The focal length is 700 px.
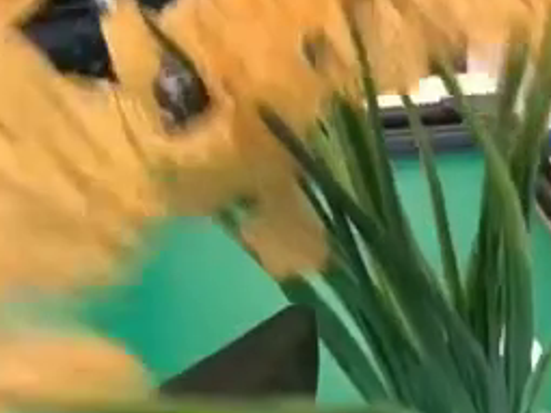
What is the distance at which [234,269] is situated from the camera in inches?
19.40

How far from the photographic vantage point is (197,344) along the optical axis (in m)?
0.431

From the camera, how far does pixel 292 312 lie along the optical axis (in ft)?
0.334

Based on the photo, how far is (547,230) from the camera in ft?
1.598

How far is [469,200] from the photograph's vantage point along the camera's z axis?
1.749 ft

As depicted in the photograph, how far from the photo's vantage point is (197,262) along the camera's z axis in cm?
50.7

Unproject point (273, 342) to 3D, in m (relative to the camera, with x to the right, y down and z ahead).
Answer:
(0.000, 0.017, 0.090)

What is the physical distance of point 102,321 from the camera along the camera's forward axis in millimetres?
463

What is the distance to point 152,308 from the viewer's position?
467 mm

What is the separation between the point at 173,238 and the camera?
537mm

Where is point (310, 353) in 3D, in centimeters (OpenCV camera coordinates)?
(0.5, 2.0, 9.8)
